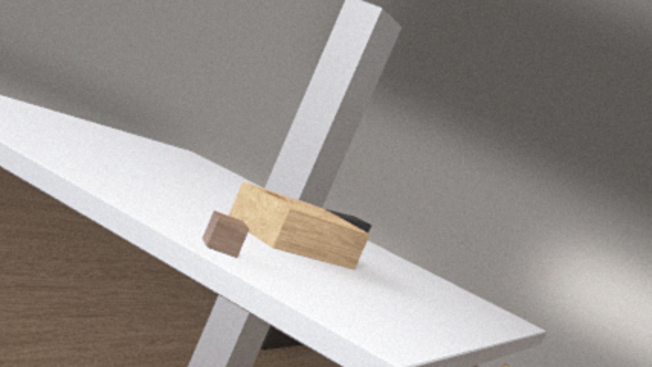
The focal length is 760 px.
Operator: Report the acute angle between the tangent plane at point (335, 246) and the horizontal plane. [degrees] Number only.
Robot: 90
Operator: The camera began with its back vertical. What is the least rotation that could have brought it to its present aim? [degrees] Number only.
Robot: 3
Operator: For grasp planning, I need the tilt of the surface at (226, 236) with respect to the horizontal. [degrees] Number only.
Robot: 90
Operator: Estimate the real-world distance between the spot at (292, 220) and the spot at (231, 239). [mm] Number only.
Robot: 194
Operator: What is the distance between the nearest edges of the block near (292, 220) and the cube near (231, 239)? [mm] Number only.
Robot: 139
